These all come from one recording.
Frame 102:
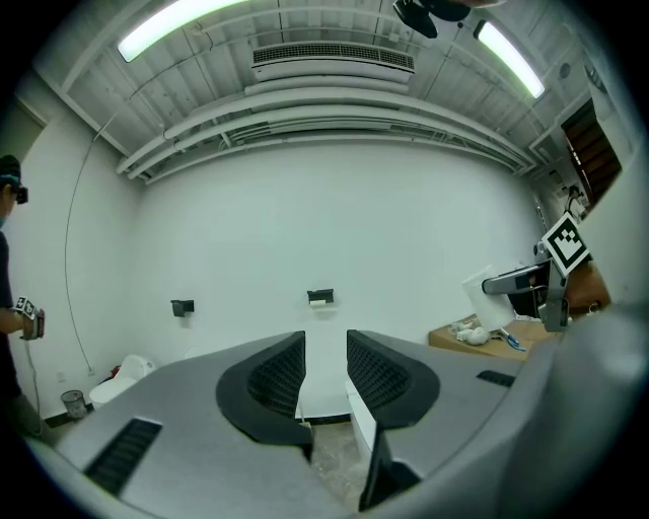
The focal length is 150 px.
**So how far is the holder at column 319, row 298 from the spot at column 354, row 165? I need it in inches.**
48.8 in

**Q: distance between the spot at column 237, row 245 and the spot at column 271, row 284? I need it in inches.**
17.0 in

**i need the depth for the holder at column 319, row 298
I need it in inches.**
42.2 in

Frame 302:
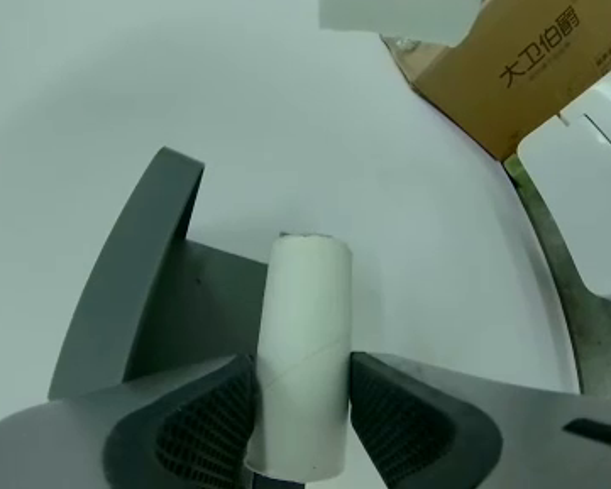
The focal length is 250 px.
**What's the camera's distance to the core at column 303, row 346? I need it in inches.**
3.8 in

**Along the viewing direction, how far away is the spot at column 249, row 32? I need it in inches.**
15.2 in

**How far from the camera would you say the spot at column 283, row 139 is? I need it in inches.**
11.3 in

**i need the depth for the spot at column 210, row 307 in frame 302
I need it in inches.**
6.5 in

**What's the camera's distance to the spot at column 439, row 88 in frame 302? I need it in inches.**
28.2 in

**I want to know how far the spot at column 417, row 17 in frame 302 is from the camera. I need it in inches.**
4.7 in

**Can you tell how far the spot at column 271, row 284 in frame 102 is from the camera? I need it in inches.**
42.9 in

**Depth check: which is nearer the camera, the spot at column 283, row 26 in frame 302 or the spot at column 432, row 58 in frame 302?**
the spot at column 283, row 26 in frame 302

